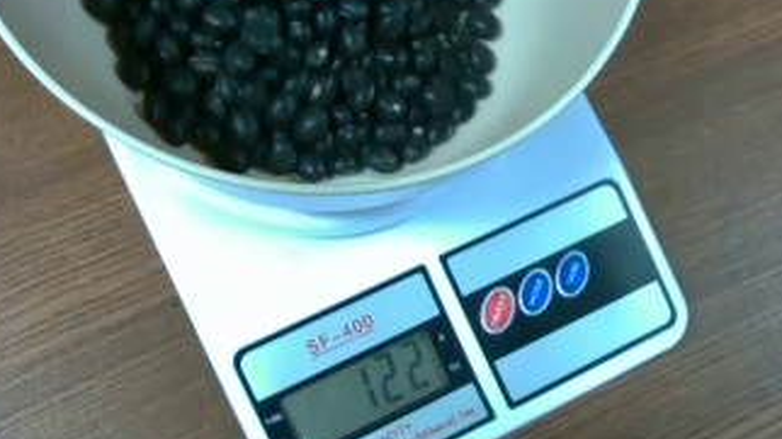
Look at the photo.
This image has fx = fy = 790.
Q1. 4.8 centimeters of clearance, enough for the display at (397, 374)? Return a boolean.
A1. True

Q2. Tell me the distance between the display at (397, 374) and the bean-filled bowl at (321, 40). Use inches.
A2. Around 4.2 inches, point to point.

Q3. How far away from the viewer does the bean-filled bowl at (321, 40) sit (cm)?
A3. 23.6 centimeters.

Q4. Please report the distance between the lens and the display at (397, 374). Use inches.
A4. Maybe 10.1 inches.

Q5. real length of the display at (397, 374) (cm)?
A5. Probably 5.1 centimeters.

